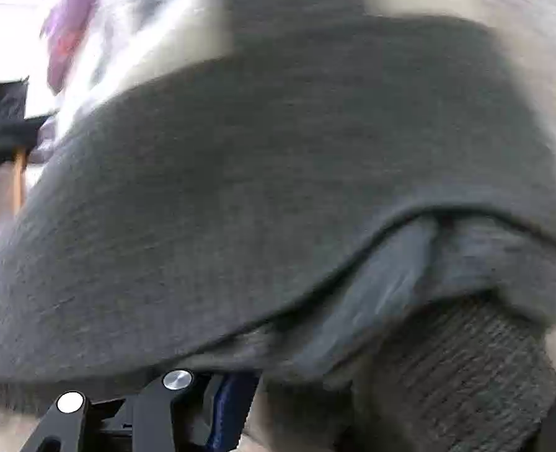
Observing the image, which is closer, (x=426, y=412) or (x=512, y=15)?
(x=426, y=412)

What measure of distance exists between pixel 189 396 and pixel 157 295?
0.02 m

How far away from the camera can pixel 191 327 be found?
81 mm

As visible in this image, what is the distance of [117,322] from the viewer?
3.26 inches

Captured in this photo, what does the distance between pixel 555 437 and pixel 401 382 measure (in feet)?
0.11

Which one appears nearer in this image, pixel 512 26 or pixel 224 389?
pixel 224 389

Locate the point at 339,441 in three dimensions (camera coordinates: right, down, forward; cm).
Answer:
(1.5, 6.0, 9.4)

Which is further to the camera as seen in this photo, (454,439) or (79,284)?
(79,284)

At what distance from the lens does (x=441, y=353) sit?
6.8cm

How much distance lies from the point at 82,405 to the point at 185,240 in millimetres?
47

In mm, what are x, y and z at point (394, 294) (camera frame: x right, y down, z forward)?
(22, 13, 70)

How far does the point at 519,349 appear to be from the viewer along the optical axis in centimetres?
6.3

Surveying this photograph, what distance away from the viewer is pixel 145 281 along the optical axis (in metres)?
0.08

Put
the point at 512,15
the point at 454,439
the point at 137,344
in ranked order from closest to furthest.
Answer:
1. the point at 454,439
2. the point at 137,344
3. the point at 512,15

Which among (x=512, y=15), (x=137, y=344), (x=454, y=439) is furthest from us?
(x=512, y=15)

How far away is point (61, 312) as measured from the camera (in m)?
0.08

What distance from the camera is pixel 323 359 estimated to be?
0.251 ft

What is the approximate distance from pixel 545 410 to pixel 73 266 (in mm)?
110

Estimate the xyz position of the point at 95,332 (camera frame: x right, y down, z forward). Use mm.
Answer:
(-45, 25, 83)

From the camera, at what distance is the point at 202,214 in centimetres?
8.6

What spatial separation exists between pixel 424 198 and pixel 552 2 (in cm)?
14.0

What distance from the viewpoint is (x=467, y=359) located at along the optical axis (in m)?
0.07
